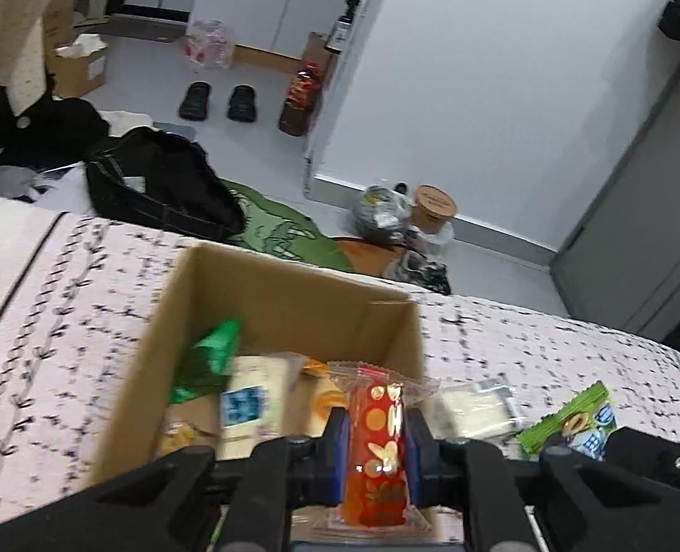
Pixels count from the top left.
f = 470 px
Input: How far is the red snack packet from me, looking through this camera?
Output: Around 4.9 inches.
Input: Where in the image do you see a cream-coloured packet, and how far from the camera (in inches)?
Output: <477, 407>, 13.4 inches
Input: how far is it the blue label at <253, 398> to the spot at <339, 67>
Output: The distance is about 51.5 inches.
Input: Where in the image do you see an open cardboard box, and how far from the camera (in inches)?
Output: <283, 292>, 11.9 inches
